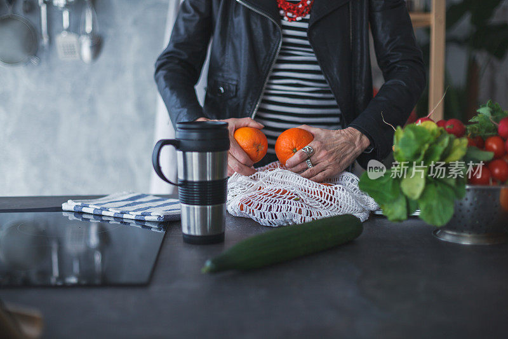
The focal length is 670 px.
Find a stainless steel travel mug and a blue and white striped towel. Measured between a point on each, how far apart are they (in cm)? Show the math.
Stainless steel travel mug: pixel (200, 177), depth: about 107.1 cm
Blue and white striped towel: pixel (127, 207), depth: about 130.4 cm
Difference across the image: about 17.0 cm
Depth difference = 130.4 - 107.1 = 23.3 cm
Straight-line distance = sqrt(difference across the image^2 + depth difference^2) = sqrt(17.0^2 + 23.3^2) = 28.8 cm
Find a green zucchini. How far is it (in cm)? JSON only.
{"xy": [286, 243], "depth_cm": 100.7}
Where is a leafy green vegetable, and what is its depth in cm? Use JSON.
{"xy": [421, 175], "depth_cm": 100.6}
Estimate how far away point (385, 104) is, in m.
1.48
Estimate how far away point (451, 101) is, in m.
2.97
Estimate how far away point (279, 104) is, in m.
1.58
